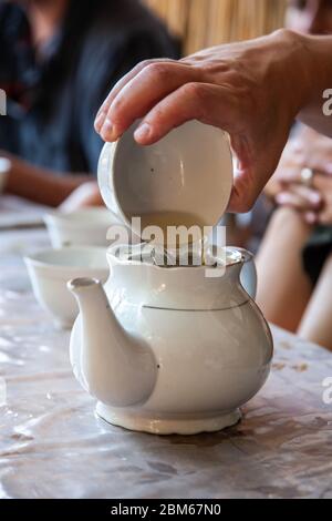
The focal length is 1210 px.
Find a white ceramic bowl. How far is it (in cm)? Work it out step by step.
Position in the image: (168, 174)
Opposite edges: (99, 182), (231, 169)
Apparent size = √((231 - 99)² + (182 - 169)²) = 133 px
Real size ≈ 9.8 cm
Depth = focal length · real size / apparent size = 1210 · 9.8 / 133 = 89.2 cm
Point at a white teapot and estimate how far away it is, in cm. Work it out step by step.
Position in the image: (168, 346)
Opposite edges: (73, 330), (270, 361)
Apparent size = √((270 - 73)² + (361 - 330)²) = 199 px
Real size ≈ 13.4 cm
Depth = focal length · real size / apparent size = 1210 · 13.4 / 199 = 81.5 cm
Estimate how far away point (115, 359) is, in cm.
79.3
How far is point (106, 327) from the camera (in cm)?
79.6
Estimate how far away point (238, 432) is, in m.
0.834
